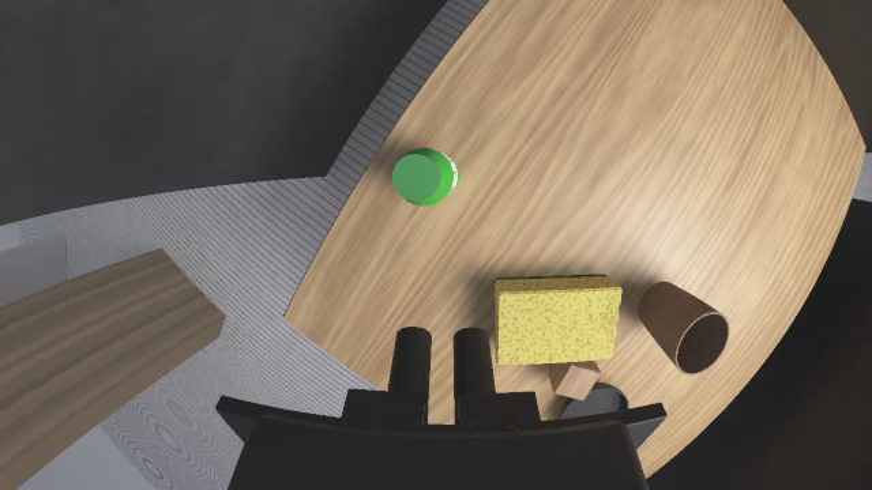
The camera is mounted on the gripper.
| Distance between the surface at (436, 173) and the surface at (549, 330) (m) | 0.166 |
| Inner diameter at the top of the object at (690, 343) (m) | 0.056 |
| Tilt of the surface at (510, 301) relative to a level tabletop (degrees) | 1 |
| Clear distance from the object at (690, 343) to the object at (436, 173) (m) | 0.215 |
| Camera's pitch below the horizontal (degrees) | 75 |
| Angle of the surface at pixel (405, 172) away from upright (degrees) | 90 |
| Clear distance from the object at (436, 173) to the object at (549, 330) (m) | 0.089 |
